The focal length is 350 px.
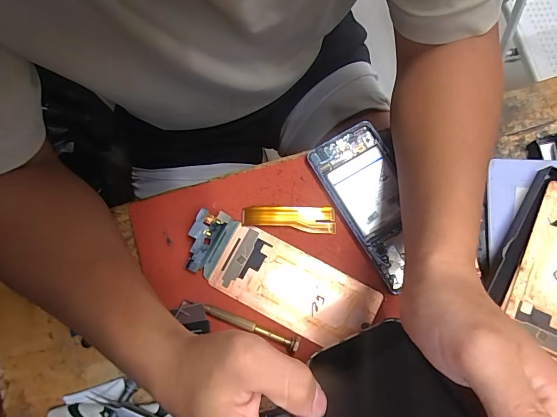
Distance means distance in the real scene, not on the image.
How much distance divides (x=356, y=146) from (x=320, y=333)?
7.30 inches

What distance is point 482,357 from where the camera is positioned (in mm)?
154

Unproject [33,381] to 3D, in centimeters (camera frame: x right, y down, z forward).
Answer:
(-22.2, 15.7, 31.5)

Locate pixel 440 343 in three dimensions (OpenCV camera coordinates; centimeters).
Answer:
(7.9, 6.6, 17.0)

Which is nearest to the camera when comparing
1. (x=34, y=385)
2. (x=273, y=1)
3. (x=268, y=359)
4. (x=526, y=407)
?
(x=526, y=407)

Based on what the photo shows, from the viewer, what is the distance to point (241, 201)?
0.342 meters

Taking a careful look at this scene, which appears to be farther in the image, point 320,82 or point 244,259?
point 320,82

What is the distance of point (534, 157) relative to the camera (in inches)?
13.66

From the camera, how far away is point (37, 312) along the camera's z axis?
12.82 inches

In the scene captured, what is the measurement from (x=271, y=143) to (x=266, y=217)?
0.286 meters

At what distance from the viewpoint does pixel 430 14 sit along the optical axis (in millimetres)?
284

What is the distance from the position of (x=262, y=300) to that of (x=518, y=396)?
0.702 ft

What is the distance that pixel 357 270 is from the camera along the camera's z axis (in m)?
0.331

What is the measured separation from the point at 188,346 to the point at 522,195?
0.323 meters

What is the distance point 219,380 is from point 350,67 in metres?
0.448

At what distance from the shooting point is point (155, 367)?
214 millimetres

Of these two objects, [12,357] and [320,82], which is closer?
[12,357]

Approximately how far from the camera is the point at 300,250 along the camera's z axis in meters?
0.334

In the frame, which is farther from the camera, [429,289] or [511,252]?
[511,252]

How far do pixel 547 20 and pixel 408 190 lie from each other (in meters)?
0.735

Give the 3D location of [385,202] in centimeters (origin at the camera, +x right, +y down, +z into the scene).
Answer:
(10.3, -0.6, 33.4)

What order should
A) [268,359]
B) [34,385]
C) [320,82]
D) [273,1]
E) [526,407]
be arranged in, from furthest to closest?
1. [320,82]
2. [34,385]
3. [273,1]
4. [268,359]
5. [526,407]

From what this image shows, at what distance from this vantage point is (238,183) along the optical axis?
34.7 centimetres
